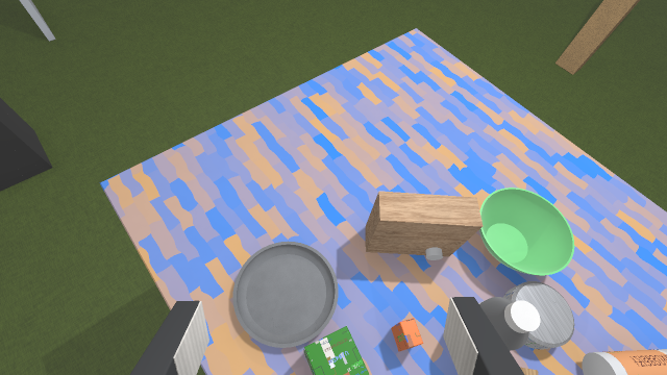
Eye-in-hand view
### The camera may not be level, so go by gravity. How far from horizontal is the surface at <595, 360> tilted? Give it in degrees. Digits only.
90

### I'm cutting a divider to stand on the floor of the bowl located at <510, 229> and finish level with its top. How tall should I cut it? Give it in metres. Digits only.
0.055

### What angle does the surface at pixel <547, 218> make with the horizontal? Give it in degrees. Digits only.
62

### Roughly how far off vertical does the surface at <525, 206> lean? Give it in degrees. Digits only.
30

